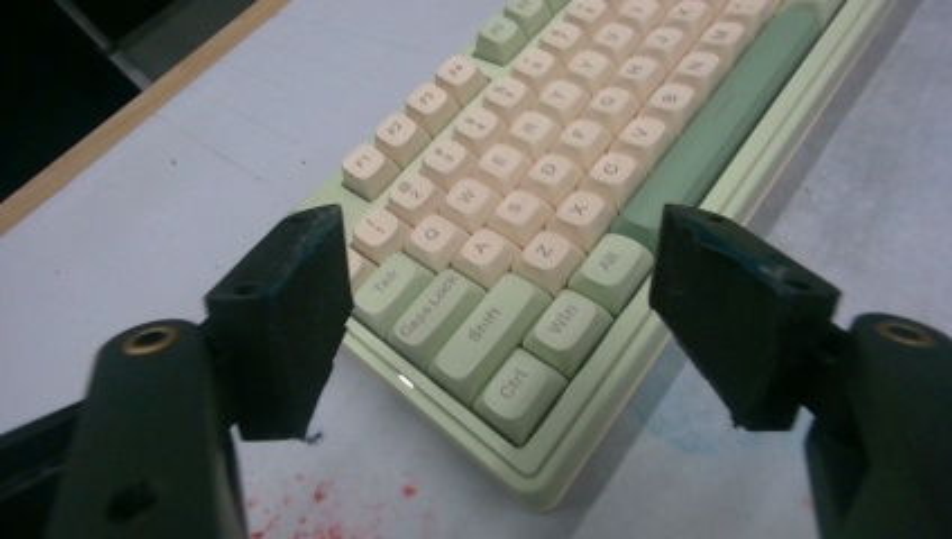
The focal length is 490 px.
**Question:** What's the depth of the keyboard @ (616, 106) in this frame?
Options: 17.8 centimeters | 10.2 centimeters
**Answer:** 17.8 centimeters

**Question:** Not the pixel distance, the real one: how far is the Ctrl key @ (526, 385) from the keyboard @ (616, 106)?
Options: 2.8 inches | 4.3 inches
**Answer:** 4.3 inches

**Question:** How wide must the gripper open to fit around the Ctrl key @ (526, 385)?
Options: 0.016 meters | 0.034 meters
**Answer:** 0.016 meters

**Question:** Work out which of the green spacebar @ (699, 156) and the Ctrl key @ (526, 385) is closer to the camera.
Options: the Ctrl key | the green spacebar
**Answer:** the Ctrl key

